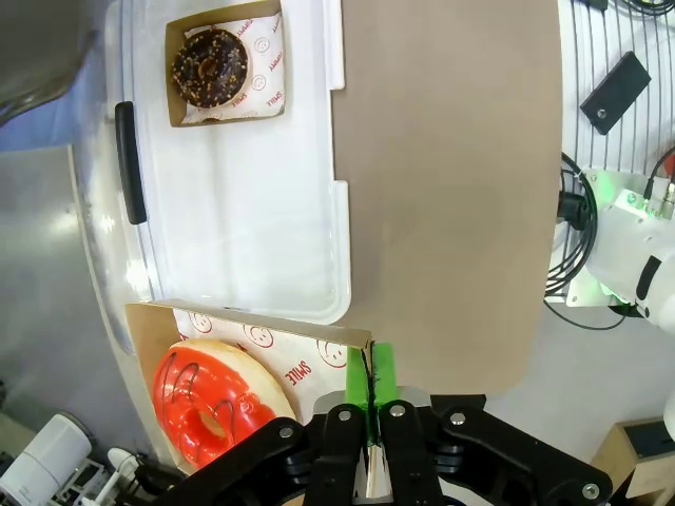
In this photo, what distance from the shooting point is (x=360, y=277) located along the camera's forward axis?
467 millimetres

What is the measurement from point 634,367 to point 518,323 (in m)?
1.543

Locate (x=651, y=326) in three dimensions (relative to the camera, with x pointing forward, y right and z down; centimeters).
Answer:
(128.2, 141.9, 30.9)

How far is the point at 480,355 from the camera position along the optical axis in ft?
1.587

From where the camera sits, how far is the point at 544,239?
417 mm

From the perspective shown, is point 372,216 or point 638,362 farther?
point 638,362

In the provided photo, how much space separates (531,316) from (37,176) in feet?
7.046

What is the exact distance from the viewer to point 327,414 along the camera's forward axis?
0.337ft

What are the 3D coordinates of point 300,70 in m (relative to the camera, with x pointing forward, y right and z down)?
(0.381, -0.040, -0.205)

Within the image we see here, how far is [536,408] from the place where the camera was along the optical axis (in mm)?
1496

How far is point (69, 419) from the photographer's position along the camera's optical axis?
219.9 centimetres

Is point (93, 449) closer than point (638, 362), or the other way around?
point (638, 362)

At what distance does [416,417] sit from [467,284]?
1.246ft

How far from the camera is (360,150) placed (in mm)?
413

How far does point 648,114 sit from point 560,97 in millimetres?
286

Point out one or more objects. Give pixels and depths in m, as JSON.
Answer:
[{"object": "box", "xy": [307, 353], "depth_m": 0.154}, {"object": "red donut", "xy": [216, 401], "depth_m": 0.154}]

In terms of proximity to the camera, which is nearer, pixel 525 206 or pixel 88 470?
pixel 525 206

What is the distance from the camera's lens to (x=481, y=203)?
0.414m
